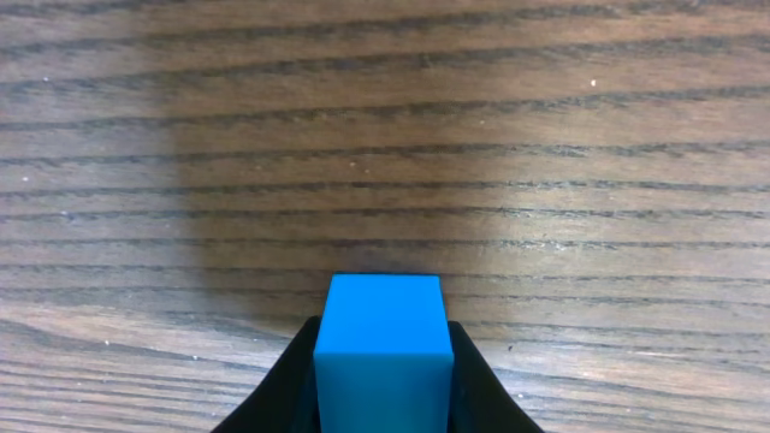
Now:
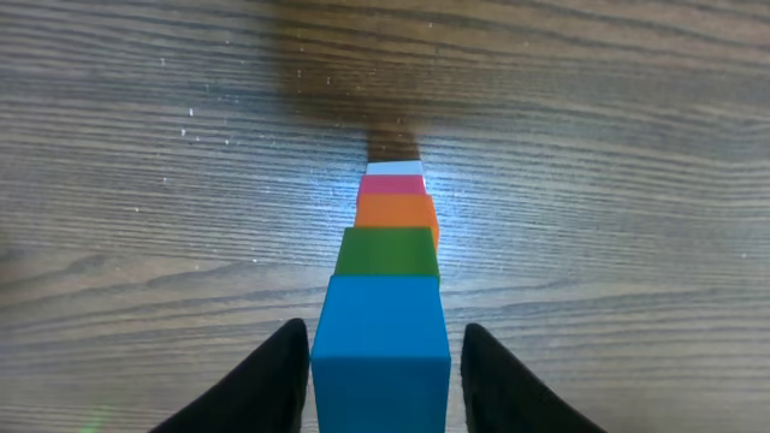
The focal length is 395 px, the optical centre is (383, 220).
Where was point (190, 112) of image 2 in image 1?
out of view
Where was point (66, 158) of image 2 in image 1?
out of view
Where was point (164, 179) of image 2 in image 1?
out of view
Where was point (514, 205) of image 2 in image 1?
out of view
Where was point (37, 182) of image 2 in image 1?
out of view
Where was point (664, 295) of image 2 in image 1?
out of view
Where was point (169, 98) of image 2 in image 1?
out of view
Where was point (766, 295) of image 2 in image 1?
out of view
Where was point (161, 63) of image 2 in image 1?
out of view
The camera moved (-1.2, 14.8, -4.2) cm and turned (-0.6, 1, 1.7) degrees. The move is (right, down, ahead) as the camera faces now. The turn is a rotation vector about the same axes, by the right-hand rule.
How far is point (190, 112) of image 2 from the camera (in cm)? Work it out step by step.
Same point in image 1: out of view, so can't triangulate
Estimated depth ~ 17.8 cm
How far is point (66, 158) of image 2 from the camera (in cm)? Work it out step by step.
Same point in image 1: out of view, so can't triangulate
Estimated depth ~ 18.7 cm
